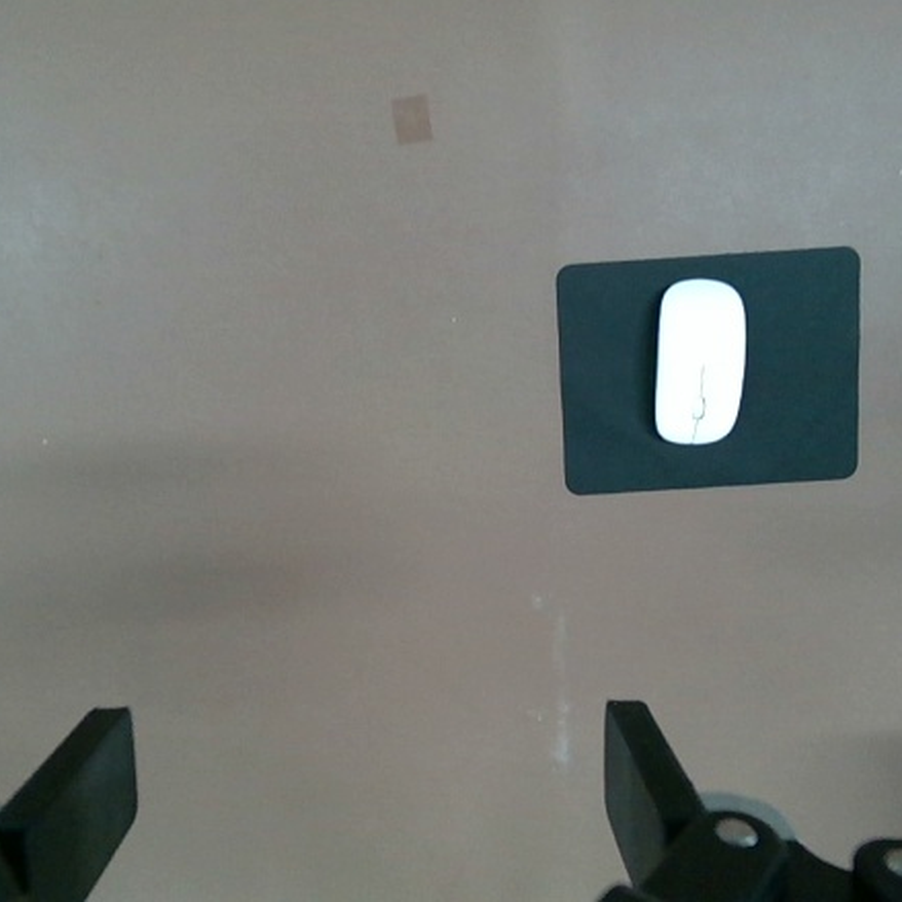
Can you tell me the distance from the gripper's fingers to the white mouse (inches)? Roughly is fine.
=> 17
